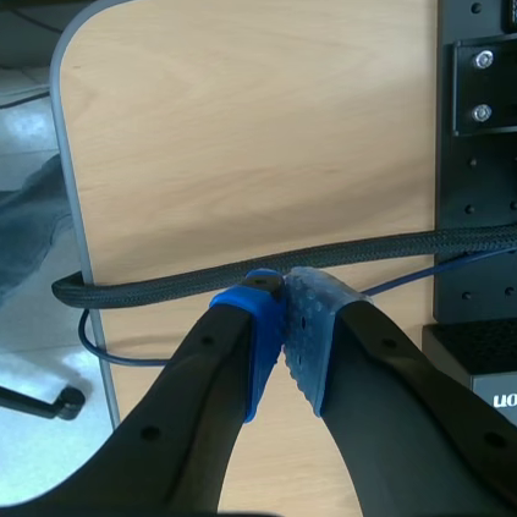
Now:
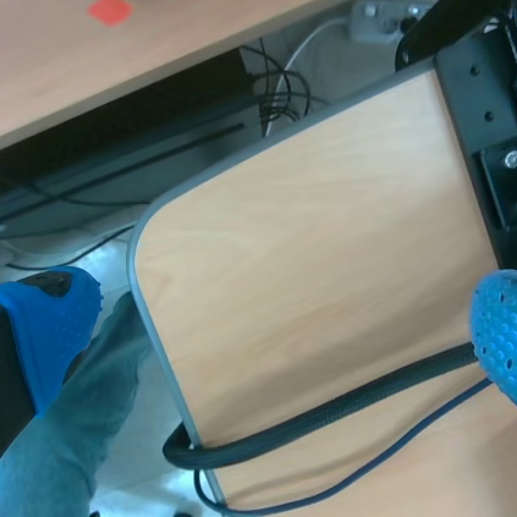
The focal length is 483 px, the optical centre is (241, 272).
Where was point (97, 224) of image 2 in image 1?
[42, 72]
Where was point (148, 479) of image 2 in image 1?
[45, 349]
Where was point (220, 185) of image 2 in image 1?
[175, 2]
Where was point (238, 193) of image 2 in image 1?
[193, 18]
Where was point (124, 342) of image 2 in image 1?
[44, 198]
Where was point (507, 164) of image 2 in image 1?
[478, 63]
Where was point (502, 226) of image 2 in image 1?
[452, 130]
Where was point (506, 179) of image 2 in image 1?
[471, 80]
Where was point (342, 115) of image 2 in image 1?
out of view
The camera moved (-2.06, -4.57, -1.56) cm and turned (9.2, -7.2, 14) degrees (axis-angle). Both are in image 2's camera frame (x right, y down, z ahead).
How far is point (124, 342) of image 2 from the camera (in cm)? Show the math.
In image 1: (44, 198)
Lens distortion: small
With the camera's turn undone = (44, 198) rotated by (-9.2, 7.2, -14) degrees = (110, 317)
Shift in y = 317 - 342 = -25 px
Pixels from centre = 317 - 272 = 45 px
Depth = (focal length * move down - pixels from centre * move ahead) / shift = (483 * (-4.57) - 45 * (-1.56)) / (-25) = (-2207.31 - (-70.2)) / (-25) = -2137.11 / (-25) = 85.5 cm
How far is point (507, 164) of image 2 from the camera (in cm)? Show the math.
In image 1: (478, 63)
Lens distortion: small
With the camera's turn undone = (478, 63) rotated by (-9.2, 7.2, -14) degrees = (489, 82)
Shift in y = 82 - 164 = -82 px
Pixels from centre = 82 - 272 = -190 px
Depth = (focal length * move down - pixels from centre * move ahead) / shift = (483 * (-4.57) - (-190) * (-1.56)) / (-82) = (-2207.31 - 296.4) / (-82) = -2503.71 / (-82) = 30.5 cm
